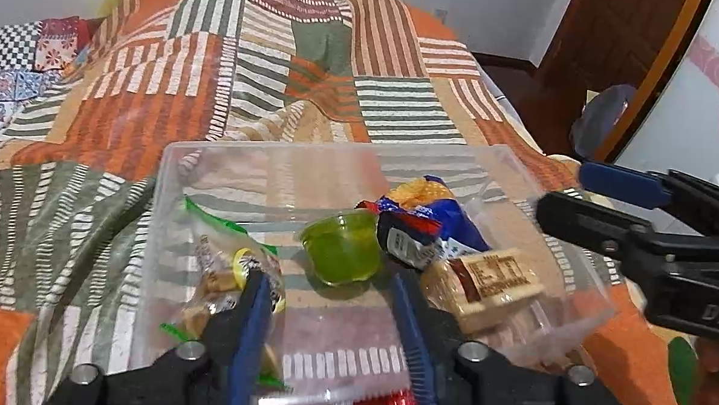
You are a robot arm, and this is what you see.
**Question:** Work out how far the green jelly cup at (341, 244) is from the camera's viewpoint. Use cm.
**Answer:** 22.0 cm.

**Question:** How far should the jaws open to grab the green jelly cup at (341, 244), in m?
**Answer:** 0.042 m.

